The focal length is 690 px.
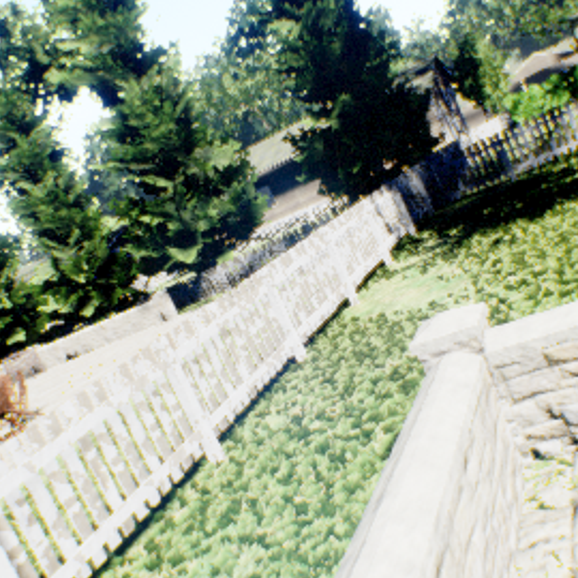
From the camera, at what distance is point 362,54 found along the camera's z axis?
75.0ft

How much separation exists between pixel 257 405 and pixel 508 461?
15.6 ft

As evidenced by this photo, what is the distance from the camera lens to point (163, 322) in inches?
926

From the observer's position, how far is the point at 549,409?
4.13 meters

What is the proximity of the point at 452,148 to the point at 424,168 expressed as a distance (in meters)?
5.65

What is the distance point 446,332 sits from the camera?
416 cm

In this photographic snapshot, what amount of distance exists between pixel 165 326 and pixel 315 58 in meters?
9.85

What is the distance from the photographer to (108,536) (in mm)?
5562

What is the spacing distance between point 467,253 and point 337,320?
96.5 inches

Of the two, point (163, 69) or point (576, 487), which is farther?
point (163, 69)

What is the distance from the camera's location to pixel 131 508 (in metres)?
5.88

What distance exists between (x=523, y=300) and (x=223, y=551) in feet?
14.6

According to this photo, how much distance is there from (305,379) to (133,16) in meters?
19.7

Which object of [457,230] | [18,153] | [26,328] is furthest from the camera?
[26,328]

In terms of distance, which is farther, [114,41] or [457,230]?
[114,41]

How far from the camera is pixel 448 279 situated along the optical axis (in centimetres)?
1027

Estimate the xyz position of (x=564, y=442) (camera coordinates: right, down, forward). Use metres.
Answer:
(1.68, 0.93, 4.16)

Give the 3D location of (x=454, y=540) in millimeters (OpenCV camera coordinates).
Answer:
(685, 1034, 2818)

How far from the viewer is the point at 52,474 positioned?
5.35m

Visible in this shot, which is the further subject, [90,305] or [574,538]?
[90,305]

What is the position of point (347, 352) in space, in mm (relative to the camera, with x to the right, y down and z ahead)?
(764, 808, 8832)

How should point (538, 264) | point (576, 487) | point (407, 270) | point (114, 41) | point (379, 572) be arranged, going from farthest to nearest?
point (114, 41) > point (407, 270) > point (538, 264) > point (576, 487) > point (379, 572)

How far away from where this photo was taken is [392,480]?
9.61 ft
